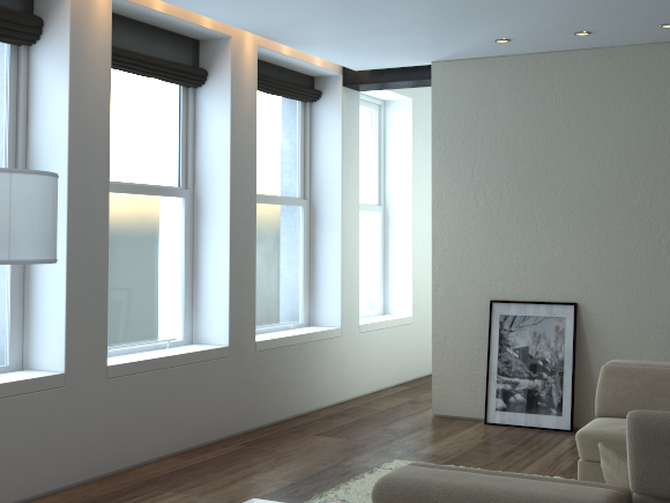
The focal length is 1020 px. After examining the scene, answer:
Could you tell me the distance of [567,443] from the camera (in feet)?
25.1

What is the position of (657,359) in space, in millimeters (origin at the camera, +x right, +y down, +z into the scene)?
(2443, 808, 7970)

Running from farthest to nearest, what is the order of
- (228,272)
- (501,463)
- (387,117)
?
(387,117)
(228,272)
(501,463)

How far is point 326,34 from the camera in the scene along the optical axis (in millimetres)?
7548

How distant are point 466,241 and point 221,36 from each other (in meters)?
2.67

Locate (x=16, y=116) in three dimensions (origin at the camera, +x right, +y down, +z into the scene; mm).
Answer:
(-1931, -819, 6094)

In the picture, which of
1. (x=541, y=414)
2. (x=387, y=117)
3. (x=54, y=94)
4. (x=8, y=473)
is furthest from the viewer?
(x=387, y=117)

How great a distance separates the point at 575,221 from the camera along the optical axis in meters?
8.22

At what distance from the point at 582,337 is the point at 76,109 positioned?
438 cm

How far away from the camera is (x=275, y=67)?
8.85 metres

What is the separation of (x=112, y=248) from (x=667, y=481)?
4565mm

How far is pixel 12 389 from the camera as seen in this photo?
560cm

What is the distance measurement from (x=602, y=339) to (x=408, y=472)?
507 centimetres

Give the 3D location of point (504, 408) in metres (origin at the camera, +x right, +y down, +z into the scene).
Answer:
(1.34, 1.24, 8.32)

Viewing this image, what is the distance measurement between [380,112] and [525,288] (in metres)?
3.42

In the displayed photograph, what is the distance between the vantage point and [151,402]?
22.2 feet

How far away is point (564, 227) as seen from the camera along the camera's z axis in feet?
27.1

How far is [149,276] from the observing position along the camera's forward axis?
23.9ft

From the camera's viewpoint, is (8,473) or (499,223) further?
(499,223)

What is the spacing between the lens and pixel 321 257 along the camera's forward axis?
9.51 meters

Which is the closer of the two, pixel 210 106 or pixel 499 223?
pixel 210 106

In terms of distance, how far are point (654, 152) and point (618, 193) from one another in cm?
41
